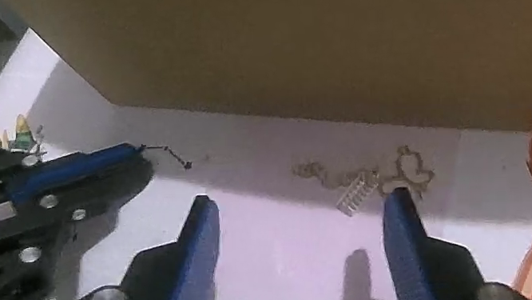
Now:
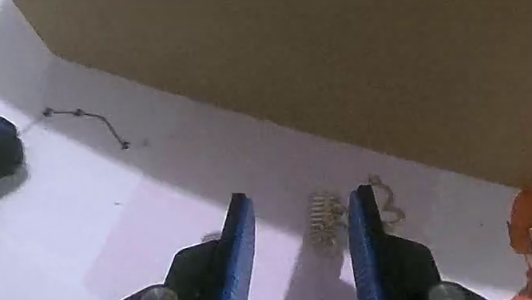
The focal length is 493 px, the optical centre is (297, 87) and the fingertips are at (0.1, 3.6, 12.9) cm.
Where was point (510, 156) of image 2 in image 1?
[521, 103]
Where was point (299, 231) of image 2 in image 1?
[345, 205]
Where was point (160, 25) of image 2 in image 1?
[196, 55]
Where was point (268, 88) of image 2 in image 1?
[296, 89]
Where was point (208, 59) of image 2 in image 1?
[246, 78]
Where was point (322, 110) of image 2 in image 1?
[344, 98]
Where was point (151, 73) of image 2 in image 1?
[200, 100]
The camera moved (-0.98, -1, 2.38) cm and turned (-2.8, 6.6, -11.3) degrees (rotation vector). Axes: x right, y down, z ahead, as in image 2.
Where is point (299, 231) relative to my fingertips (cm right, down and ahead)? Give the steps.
Match in image 1: (345, 205)
Lens distortion: small
Without the rotation = (345, 205) rotated by (2.8, -6.6, 11.3) degrees = (267, 181)
Shift in y = 181 − 231 = -50 px
Pixels from centre = 181 − 87 = 94 px
Depth = (focal length × move down − pixels from centre × move ahead) ÷ shift = (493 × (-1) − 94 × 2.38) ÷ (-50) = (-493 − 223.72) ÷ (-50) = -716.72 ÷ (-50) = 14.3 cm
Right of the camera = (x − centre x) × depth ÷ focal length = (299 − 297) × 14.3 ÷ 493 = 0.1 cm
Down from the camera = (y − centre y) × depth ÷ focal length = (231 − 87) × 14.3 ÷ 493 = 4.2 cm
From the fingertips = (right, down, depth) − fingertips = (0.1, 4.2, 14.3) − (0.1, 3.6, 12.9) = (0.0, 0.6, 1.4) cm
Between the fingers? maybe
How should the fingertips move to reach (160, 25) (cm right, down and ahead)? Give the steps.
Match in image 1: (196, 55)
Lens distortion: small
Without the rotation = (196, 55) rotated by (2.8, -6.6, 11.3) degrees = (146, 4)
Shift in y = 4 − 25 = -21 px
Pixels from centre = 4 − 87 = -83 px
Depth = (focal length × move down − pixels from centre × move ahead) ÷ shift = (493 × (-1) − (-83) × 2.38) ÷ (-21) = (-493 − (-197.54)) ÷ (-21) = -295.46 ÷ (-21) = 14.1 cm
Right of the camera = (x − centre x) × depth ÷ focal length = (160 − 297) × 14.1 ÷ 493 = -3.9 cm
Down from the camera = (y − centre y) × depth ÷ focal length = (25 − 87) × 14.1 ÷ 493 = -1.8 cm
From the fingertips = (right, down, depth) − fingertips = (-3.9, -1.8, 14.1) − (0.1, 3.6, 12.9) = (-4.0, -5.4, 1.2) cm
Between the fingers? no
